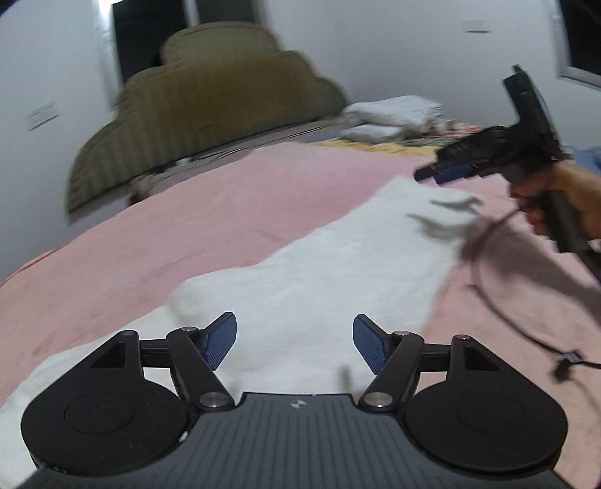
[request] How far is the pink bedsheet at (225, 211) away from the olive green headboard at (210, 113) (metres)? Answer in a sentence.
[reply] I get 1.27 m.
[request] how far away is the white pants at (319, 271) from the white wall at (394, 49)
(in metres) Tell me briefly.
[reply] 2.17 m or so.
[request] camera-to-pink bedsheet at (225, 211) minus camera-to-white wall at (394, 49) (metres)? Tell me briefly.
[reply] Approximately -1.12 m.
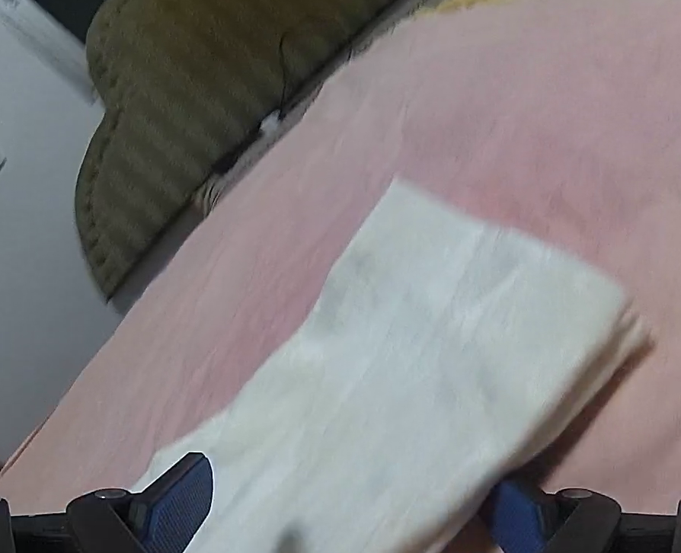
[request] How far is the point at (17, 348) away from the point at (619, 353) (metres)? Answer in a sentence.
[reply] I get 1.84 m.
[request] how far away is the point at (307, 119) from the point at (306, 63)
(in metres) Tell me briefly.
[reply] 0.83 m or so.
